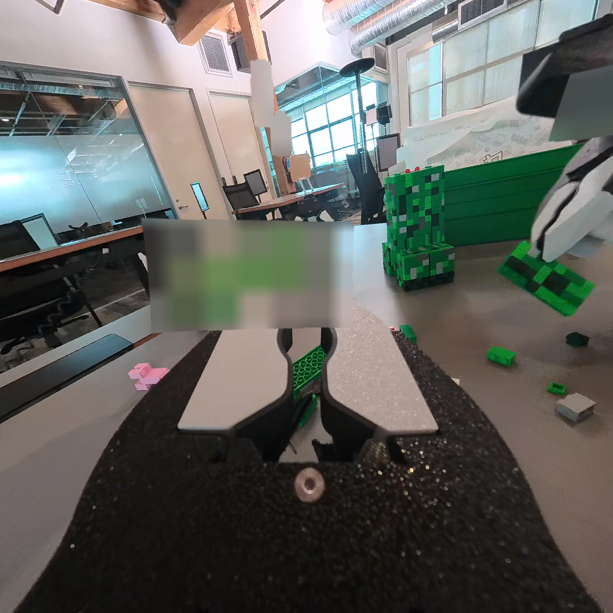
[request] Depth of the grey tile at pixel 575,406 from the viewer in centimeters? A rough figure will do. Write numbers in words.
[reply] sixteen centimetres
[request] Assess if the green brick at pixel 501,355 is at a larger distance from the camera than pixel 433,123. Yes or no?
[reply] no
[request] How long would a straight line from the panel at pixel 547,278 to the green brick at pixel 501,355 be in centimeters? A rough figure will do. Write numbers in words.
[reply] eight centimetres
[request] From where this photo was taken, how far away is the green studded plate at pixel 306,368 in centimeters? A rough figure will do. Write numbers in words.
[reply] twenty-four centimetres
